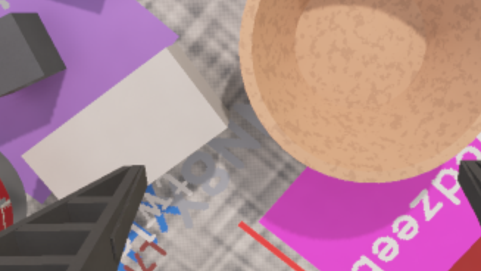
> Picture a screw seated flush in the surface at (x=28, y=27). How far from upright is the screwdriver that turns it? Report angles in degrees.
90°.
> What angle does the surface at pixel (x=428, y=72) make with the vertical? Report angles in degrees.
29°.
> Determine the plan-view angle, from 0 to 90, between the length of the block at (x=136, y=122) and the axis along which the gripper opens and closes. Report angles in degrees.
35°.
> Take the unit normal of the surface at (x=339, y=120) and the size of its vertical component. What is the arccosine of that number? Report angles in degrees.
61°.
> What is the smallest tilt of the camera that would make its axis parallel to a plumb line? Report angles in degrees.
13°.
